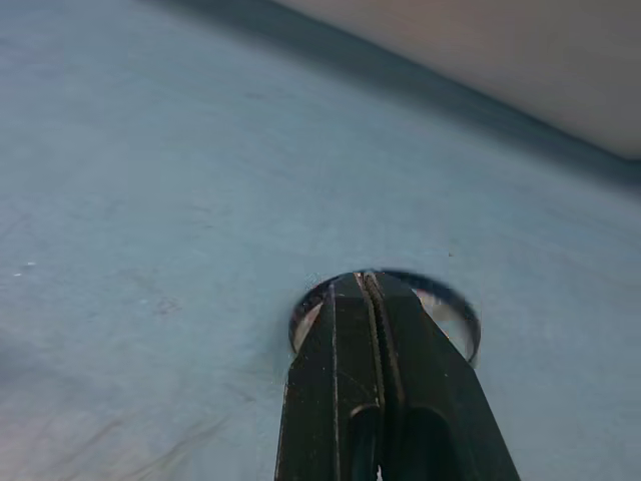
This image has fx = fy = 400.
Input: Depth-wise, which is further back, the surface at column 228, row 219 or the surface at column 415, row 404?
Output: the surface at column 228, row 219
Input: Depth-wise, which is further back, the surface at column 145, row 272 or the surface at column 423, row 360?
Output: the surface at column 145, row 272
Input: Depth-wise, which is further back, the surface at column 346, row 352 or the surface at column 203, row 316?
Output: the surface at column 203, row 316
